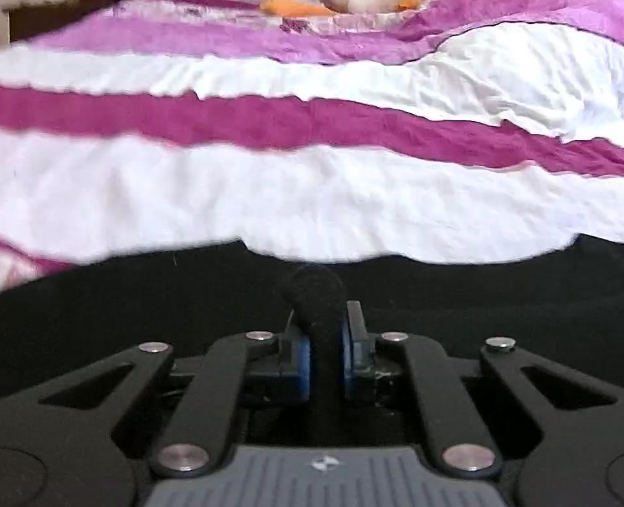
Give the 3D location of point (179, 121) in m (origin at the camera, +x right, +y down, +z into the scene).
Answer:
(-0.144, -0.140, 0.496)

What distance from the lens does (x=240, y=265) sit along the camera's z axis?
11.15 inches

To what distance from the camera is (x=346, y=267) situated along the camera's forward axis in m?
0.294

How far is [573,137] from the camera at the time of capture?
0.644 metres

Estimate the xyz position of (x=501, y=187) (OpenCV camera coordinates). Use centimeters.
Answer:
(17.2, -5.8, 41.3)

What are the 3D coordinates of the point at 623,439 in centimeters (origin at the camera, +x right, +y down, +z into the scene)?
(4.6, 3.0, 5.8)

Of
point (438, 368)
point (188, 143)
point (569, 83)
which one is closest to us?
point (438, 368)

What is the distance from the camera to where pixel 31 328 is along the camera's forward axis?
20.2 cm

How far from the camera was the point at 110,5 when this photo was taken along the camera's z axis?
1.535 metres

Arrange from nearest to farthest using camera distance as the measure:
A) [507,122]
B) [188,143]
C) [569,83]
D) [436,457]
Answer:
[436,457], [188,143], [507,122], [569,83]

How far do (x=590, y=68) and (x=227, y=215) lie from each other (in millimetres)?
735

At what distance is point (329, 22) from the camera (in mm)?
1215

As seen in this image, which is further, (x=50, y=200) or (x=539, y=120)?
(x=539, y=120)

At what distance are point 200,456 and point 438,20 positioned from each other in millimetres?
1187

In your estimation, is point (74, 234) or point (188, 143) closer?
point (74, 234)

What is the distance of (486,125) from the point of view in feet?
2.037

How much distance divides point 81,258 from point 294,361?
0.215 metres

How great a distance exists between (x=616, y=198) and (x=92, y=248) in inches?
18.46

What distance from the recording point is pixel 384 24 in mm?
1148

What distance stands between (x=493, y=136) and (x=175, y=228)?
0.414 metres

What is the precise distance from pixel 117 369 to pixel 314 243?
0.778 feet

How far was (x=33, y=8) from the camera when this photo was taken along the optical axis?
1.441 m

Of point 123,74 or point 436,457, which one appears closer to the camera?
point 436,457
